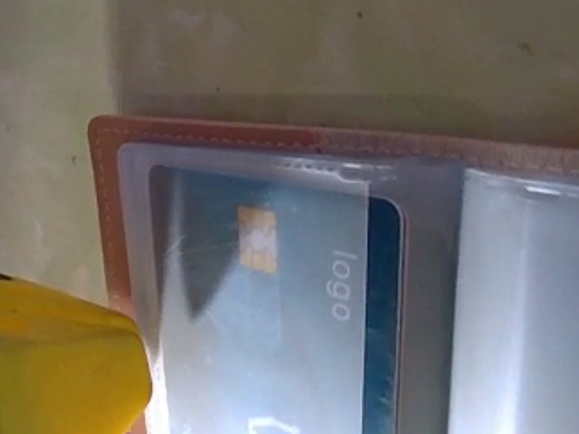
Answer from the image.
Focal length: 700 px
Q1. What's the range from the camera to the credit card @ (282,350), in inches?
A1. Approximately 4.6 in.

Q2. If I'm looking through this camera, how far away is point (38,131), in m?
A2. Close to 0.172 m.

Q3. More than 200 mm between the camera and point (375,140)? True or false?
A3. false

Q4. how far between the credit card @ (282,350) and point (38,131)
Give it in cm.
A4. 9.3 cm

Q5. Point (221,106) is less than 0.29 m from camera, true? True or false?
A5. true

